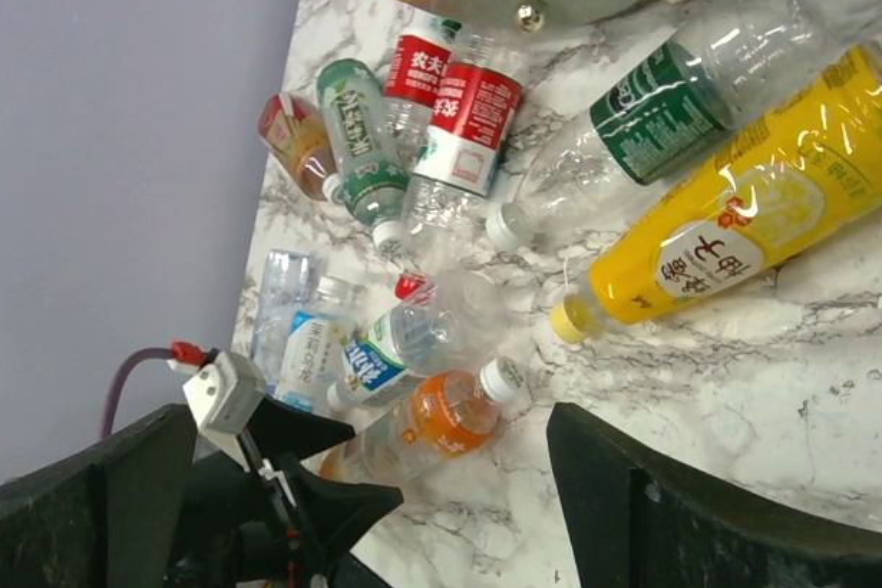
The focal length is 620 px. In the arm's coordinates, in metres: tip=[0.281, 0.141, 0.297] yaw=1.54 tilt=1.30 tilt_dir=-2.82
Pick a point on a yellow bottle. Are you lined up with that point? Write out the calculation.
Yellow bottle: at (849, 145)
Where the gripper would land if lowered vertically: (801, 449)
Offset right in the image ~ 0.061 m
Offset up in the image ~ 0.124 m
Image right, in the arm's axes = (cos(yaw), sin(yaw)) = (cos(1.54), sin(1.54)) = (0.031, 1.000)
Image up, in the arm's axes = (-sin(yaw), cos(yaw)) = (-1.000, 0.031)
Move = offset right * image right + offset up * image up = 0.061 * (0.031, 1.000) + 0.124 * (-1.000, 0.031) = (-0.122, 0.065) m
New position = tip + move = (0.281, 0.141) + (-0.122, 0.065) = (0.159, 0.206) m
Length of the move = sqrt((-0.122)**2 + 0.065**2) = 0.138 m
Lined up (within 0.02 m)? 0.138 >= 0.02, so no
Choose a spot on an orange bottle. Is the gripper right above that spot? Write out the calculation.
Orange bottle: at (439, 425)
Where the gripper would land if lowered vertically: (801, 449)
Offset right in the image ~ -0.209 m
Offset up in the image ~ 0.028 m
Image right, in the arm's axes = (cos(yaw), sin(yaw)) = (cos(1.54), sin(1.54)) = (0.031, 1.000)
Image up, in the arm's axes = (-sin(yaw), cos(yaw)) = (-1.000, 0.031)
Move = offset right * image right + offset up * image up = -0.209 * (0.031, 1.000) + 0.028 * (-1.000, 0.031) = (-0.034, -0.208) m
New position = tip + move = (0.281, 0.141) + (-0.034, -0.208) = (0.247, -0.067) m
Length of the move = sqrt((-0.034)**2 + (-0.208)**2) = 0.211 m
Lined up (within 0.02 m)? 0.211 >= 0.02, so no
